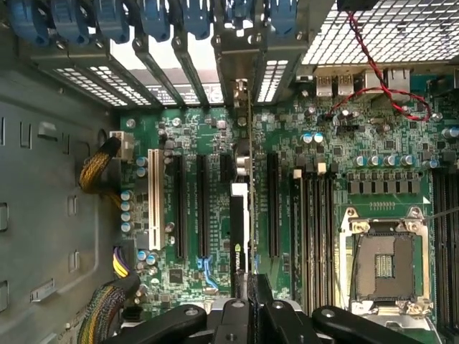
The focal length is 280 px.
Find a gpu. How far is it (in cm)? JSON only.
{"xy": [243, 215], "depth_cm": 18.3}
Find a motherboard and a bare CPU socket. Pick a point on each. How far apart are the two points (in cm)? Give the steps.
Motherboard: at (215, 237), depth ≈ 25.0 cm
Bare CPU socket: at (384, 265), depth ≈ 24.3 cm
Gap in the image plane ≈ 14.9 cm
Depth gap = 25.0 - 24.3 = 0.7 cm
Straight-line distance = √(gap in the image plane² + depth gap²) = √(14.9² + 0.7²) = 14.9 cm
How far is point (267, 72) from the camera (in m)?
0.17
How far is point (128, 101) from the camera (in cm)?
22.9
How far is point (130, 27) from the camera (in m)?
0.14
